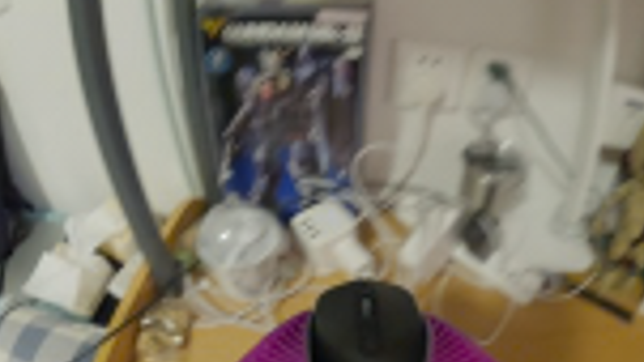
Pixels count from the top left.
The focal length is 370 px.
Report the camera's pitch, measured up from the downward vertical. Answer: 52 degrees.
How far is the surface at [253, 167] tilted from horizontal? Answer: 88 degrees.
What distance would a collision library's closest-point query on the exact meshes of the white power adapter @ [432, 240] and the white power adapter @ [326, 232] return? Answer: 1.1 inches.
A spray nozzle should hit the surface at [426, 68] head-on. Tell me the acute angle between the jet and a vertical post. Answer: 84 degrees.
